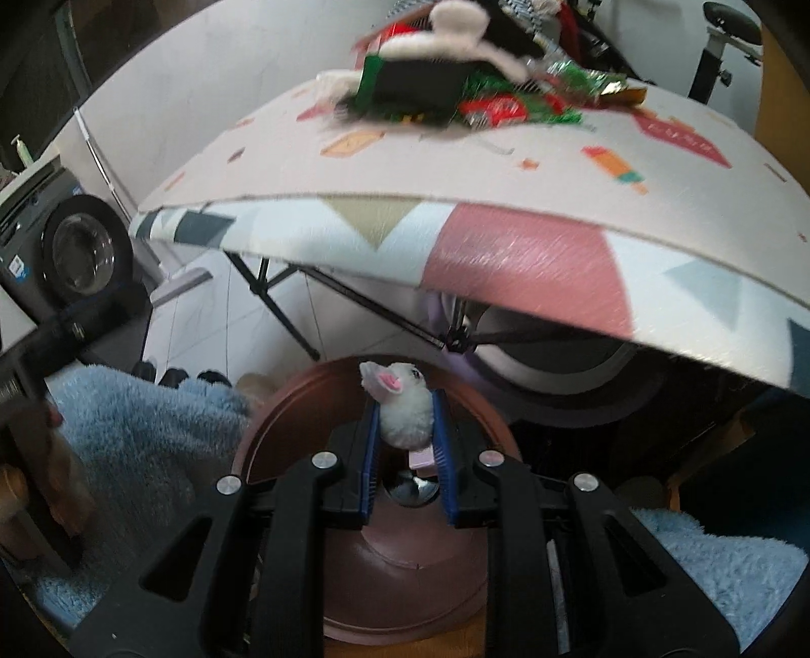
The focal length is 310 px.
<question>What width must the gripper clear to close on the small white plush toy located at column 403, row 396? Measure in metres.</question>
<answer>roughly 0.019 m</answer>
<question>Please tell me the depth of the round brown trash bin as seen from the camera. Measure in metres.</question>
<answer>Depth: 0.283 m.</answer>
